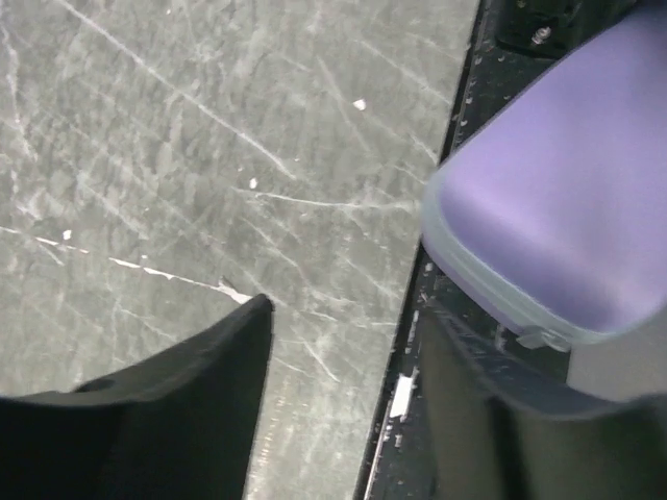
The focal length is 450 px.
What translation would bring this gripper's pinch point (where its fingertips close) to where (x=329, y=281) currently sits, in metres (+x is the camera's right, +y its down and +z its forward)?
(-0.007, 0.005, 0.183)

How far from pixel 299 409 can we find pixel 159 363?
0.239m

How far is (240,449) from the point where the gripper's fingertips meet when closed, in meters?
0.055

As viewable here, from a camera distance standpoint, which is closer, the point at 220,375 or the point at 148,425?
the point at 148,425

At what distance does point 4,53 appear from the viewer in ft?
1.256

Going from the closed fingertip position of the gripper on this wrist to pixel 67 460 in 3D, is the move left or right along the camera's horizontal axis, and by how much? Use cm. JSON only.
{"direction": "left", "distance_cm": 3.6}

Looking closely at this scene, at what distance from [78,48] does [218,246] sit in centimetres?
20.8

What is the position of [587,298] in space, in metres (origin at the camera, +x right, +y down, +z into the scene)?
(0.064, 0.012, 0.109)

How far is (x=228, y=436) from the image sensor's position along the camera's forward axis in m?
0.104

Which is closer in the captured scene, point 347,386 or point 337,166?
point 347,386

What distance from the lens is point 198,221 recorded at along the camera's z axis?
13.62 inches

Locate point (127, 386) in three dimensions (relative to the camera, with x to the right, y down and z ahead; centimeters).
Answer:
(-3.4, 2.3, 7.7)

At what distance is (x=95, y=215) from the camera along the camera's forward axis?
35.0 centimetres

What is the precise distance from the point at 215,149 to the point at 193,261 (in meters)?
0.090

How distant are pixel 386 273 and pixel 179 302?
0.497ft

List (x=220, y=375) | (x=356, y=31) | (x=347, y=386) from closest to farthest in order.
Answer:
(x=220, y=375) < (x=347, y=386) < (x=356, y=31)

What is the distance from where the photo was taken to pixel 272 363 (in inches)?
12.67

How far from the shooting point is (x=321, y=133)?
0.358 m

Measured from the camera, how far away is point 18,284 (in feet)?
1.117

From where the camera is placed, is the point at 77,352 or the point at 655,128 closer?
the point at 655,128

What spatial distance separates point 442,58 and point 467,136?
7.3 centimetres

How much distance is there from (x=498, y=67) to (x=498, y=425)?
14.51 inches

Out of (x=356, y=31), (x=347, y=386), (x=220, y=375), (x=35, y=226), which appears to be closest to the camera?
(x=220, y=375)

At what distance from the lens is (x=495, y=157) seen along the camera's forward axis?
11.9cm

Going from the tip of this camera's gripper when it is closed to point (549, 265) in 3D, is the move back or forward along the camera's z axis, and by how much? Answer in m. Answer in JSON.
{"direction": "back", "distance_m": 0.038}

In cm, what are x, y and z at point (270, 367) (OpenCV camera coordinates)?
(-4.4, 8.3, 32.1)

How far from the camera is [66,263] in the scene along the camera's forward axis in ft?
1.124
